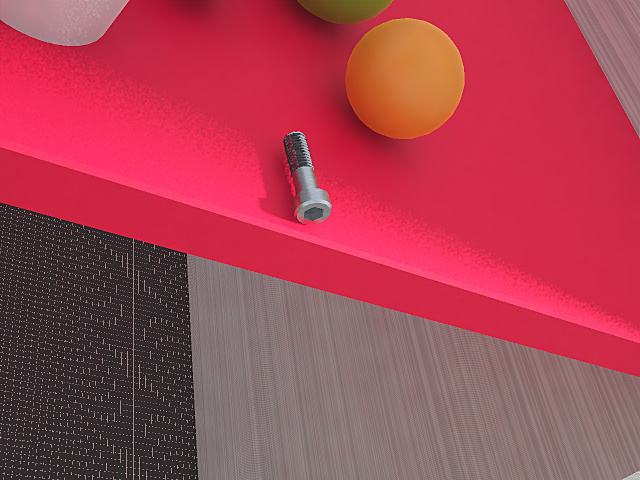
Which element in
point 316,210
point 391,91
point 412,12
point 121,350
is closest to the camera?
point 316,210

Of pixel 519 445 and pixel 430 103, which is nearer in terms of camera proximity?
pixel 430 103

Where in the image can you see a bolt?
[305, 182]

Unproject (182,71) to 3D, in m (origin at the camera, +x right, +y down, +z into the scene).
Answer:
(-0.058, -0.071, 0.346)

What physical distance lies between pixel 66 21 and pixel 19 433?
80.2cm

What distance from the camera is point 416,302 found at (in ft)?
1.230

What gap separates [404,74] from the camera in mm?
367

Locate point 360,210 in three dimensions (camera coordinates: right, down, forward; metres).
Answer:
(0.018, -0.013, 0.359)

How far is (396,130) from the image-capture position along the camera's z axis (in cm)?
38.4

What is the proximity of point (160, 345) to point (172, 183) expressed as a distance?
92.0 centimetres

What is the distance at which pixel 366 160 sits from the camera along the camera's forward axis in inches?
15.22

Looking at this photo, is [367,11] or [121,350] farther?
[121,350]

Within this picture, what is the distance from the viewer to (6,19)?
300 mm

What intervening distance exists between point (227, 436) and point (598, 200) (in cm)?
67.4

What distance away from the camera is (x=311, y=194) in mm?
321

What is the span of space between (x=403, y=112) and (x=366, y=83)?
0.070ft

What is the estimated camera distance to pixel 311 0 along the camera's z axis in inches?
16.52

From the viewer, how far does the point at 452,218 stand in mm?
400
